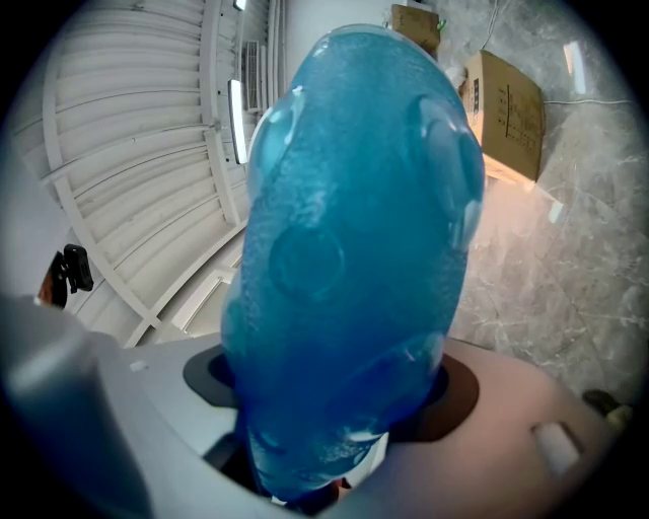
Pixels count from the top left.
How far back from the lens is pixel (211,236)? 1.83 m
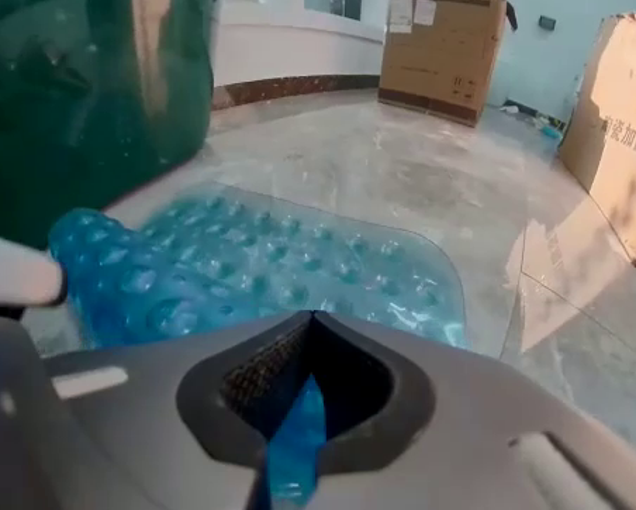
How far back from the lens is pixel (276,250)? 0.23 m
